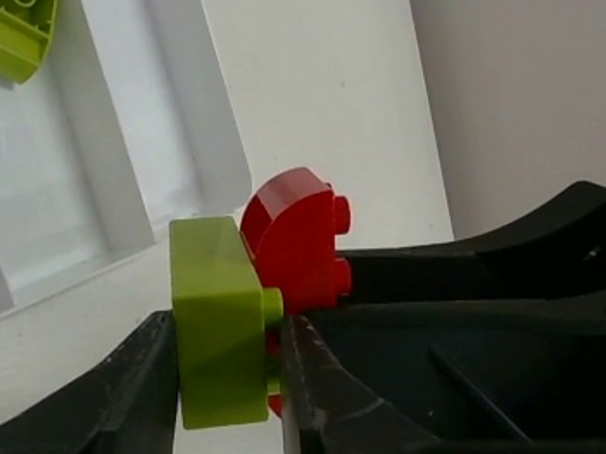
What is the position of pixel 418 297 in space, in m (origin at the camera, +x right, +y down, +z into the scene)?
(0.035, 0.022, 0.206)

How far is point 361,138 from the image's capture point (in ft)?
1.875

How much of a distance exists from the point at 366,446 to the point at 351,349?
0.274ft

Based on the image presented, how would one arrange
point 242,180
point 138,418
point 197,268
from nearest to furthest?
point 138,418 < point 197,268 < point 242,180

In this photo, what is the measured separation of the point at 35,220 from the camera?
11.57 inches

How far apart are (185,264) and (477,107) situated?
24.59 inches

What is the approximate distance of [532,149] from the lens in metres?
0.704

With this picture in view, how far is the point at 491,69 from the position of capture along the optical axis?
2.351 ft

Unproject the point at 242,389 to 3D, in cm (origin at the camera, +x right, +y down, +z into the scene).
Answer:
(-1.3, 3.5, 14.6)

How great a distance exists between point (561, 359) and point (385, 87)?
0.481 metres

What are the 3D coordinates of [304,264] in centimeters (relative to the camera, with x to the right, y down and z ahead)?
(0.0, 0.9, 16.0)

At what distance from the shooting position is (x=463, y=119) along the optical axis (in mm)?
738

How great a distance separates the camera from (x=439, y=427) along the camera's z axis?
6.71 inches

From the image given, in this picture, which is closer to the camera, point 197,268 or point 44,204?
point 197,268

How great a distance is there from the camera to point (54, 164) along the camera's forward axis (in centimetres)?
30.6

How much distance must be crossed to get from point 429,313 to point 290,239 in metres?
0.038

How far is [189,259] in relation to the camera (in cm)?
16.0

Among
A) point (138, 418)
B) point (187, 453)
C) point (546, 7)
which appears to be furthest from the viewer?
point (546, 7)

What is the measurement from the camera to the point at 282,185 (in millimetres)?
166

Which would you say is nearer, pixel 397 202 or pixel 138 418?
pixel 138 418

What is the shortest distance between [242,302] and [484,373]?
6.7 cm

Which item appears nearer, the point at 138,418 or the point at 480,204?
the point at 138,418

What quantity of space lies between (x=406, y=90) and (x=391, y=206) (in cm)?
13.4
